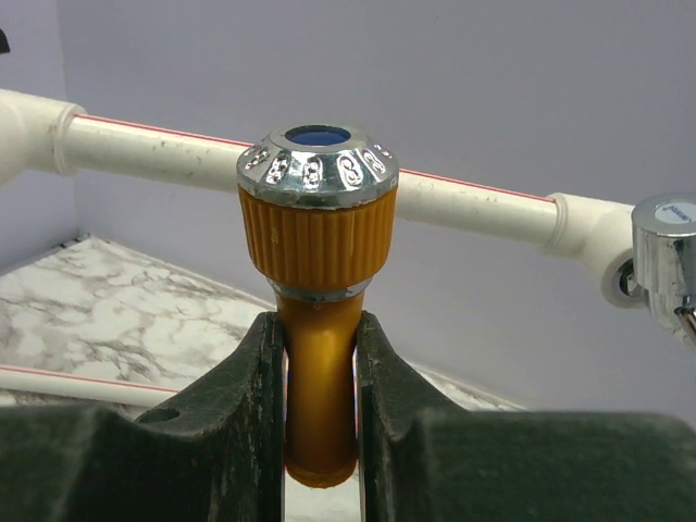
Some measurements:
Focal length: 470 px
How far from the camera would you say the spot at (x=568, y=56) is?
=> Looks like 51.0 cm.
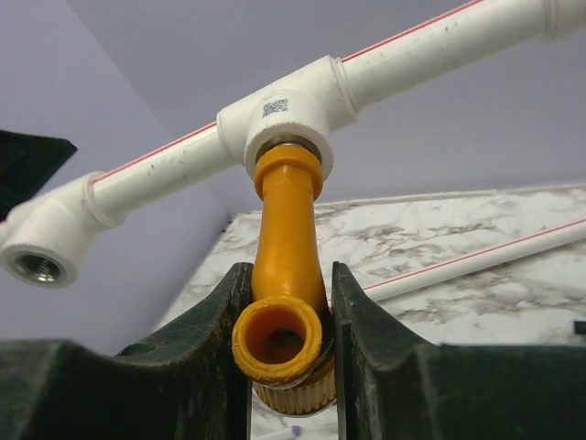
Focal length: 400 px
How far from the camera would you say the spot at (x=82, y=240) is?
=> Looks like 22.7 cm.
